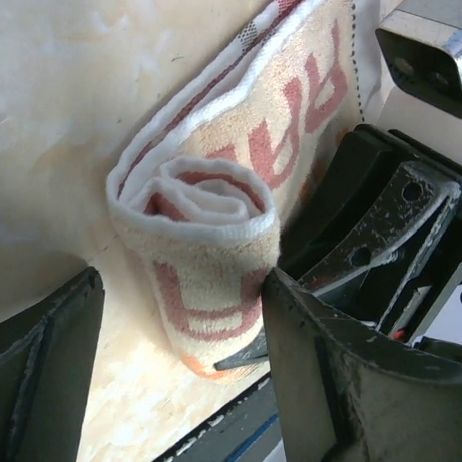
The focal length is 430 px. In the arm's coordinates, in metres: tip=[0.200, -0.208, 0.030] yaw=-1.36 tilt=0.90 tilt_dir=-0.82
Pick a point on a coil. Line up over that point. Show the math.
Coil: pixel (203, 216)
Going straight down, the gripper lands at: (179, 277)
Offset right in the image ~ 0.000 m
Offset up in the image ~ 0.025 m
Image right, in the arm's axes = (cos(yaw), sin(yaw)) = (cos(-1.36), sin(-1.36)) = (0.209, -0.978)
Image up, in the arm's axes = (-sin(yaw), cos(yaw)) = (0.978, 0.209)
Move = offset right * image right + offset up * image up = 0.000 * (0.209, -0.978) + 0.025 * (0.978, 0.209) = (0.024, 0.005) m
New position = tip + move = (0.200, -0.208) + (0.024, 0.005) = (0.224, -0.203) m
Length of the move = sqrt(0.024**2 + 0.005**2) = 0.025 m
Lined up before moving (within 0.02 m)? 0.025 >= 0.02, so no
